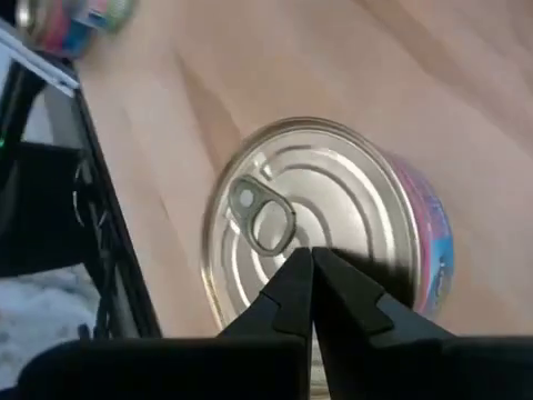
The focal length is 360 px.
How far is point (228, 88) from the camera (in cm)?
20.9
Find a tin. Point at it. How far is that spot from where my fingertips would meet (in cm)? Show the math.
Where the fingertips would meet: at (316, 262), depth: about 10.9 cm
Tin: at (57, 35), depth: about 33.7 cm
Ahead = object depth - fingertip depth = 33.7 - 10.9 = 22.8 cm
Right of the fingertips: about -22.3 cm
Down from the fingertips: about -17.5 cm
Straight-line distance = sqrt(ahead^2 + right^2 + down^2) = sqrt(22.8^2 + (-22.3)^2 + (-17.5)^2) = 36.4 cm
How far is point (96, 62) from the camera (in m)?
0.342
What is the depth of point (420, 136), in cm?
13.3
